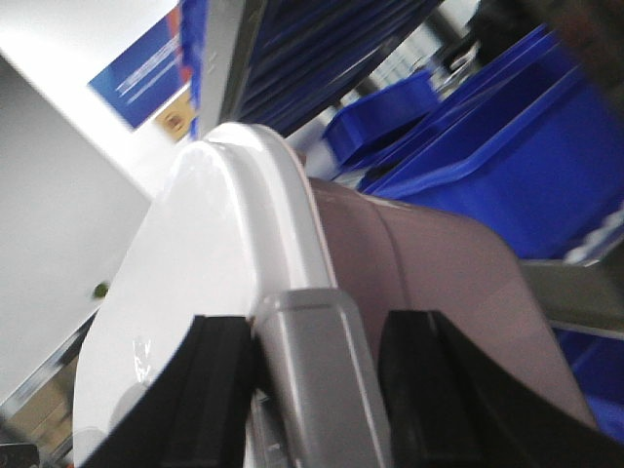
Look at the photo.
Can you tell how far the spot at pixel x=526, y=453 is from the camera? 66 millimeters
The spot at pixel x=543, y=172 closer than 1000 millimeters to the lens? yes
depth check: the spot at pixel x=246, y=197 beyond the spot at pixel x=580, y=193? no
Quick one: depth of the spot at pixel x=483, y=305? 179 millimeters
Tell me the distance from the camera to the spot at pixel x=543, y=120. 575 millimeters
